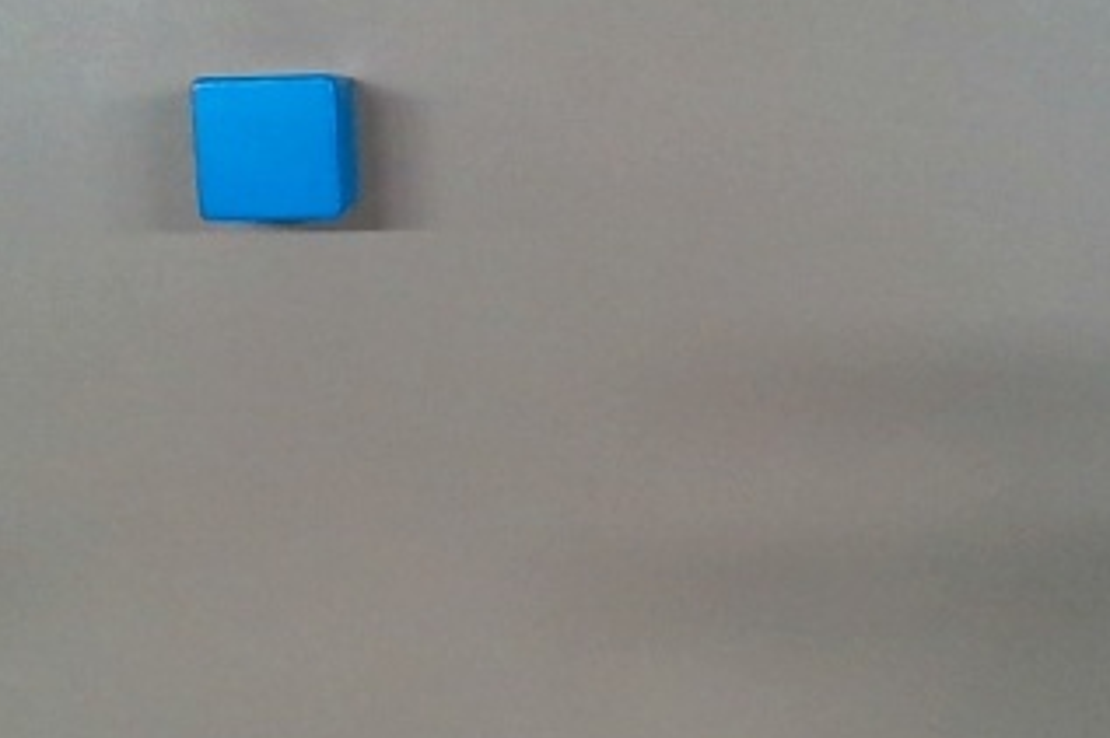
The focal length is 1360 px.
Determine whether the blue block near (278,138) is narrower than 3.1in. yes
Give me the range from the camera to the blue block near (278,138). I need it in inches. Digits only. 18.2
